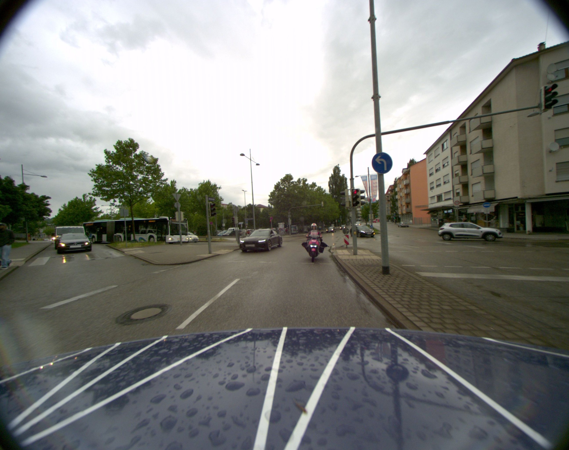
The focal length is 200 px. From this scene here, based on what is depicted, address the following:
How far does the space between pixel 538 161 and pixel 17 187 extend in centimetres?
5576

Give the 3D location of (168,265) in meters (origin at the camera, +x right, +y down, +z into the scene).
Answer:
(-5.18, 1.71, 8.84)

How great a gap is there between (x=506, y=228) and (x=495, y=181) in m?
6.11

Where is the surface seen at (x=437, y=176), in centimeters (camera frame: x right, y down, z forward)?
(2988, -994, 3924)

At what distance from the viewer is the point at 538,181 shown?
1837cm

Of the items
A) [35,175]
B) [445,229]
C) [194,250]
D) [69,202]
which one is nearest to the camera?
[194,250]

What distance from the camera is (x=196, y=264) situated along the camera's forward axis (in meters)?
9.47

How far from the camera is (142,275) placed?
7451mm

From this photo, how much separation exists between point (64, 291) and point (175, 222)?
1659 cm

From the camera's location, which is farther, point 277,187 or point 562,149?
point 277,187

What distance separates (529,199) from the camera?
18.6 meters

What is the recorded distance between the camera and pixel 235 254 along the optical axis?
12863 mm

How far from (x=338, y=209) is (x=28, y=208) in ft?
247

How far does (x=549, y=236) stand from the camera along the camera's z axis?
1751 cm

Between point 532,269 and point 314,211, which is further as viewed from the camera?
point 314,211

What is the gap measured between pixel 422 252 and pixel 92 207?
61.1m

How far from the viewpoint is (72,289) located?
19.2 feet

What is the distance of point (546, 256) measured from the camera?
335 inches

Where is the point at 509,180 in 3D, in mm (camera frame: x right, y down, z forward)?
(22930, -4806, 20487)

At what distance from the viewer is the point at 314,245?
30.8 feet

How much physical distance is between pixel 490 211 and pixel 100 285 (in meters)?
32.1

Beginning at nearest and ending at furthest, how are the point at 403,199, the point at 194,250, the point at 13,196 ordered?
1. the point at 194,250
2. the point at 13,196
3. the point at 403,199

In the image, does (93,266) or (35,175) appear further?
(35,175)
